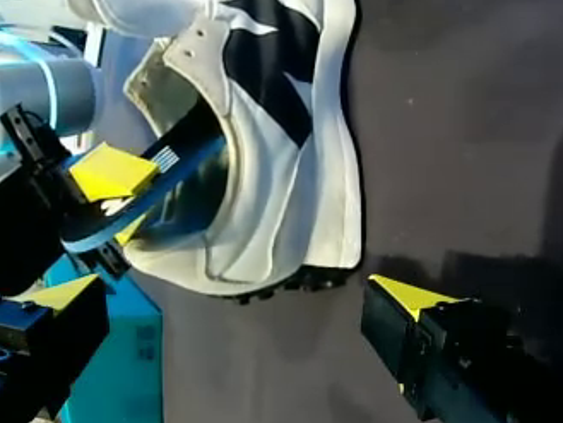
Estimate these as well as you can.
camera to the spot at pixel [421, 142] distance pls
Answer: 7.0 inches
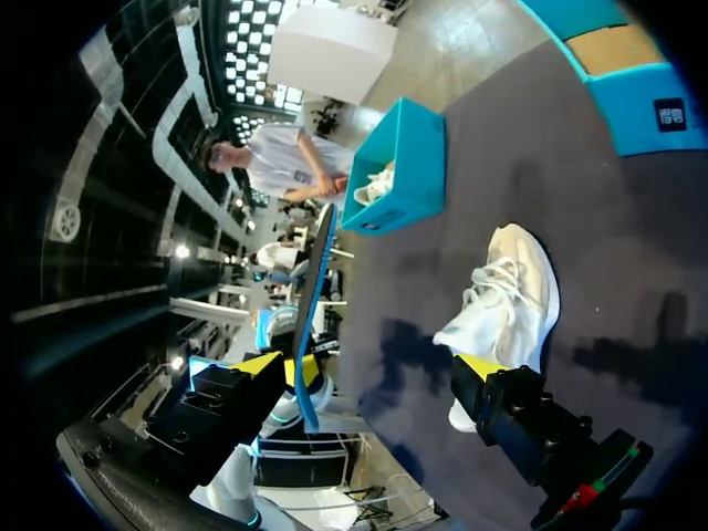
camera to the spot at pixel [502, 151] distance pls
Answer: 13.6 inches
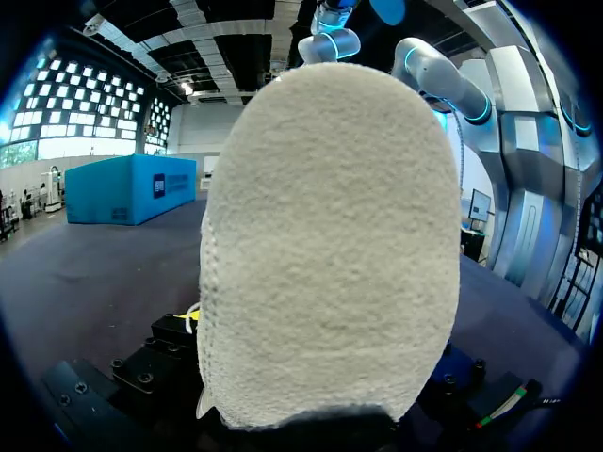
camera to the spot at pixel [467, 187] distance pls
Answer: 85.9 inches
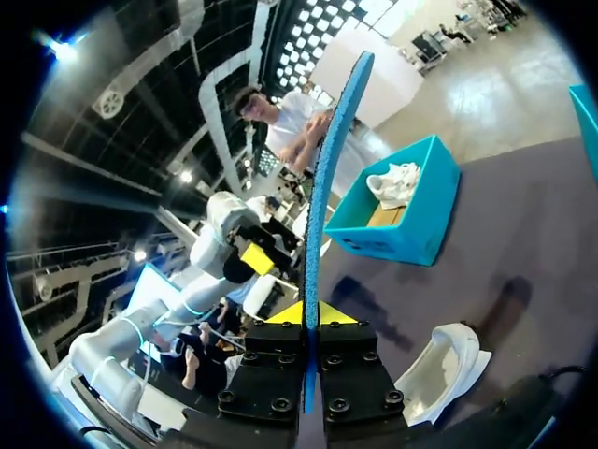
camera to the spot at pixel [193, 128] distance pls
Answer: 169.5 inches
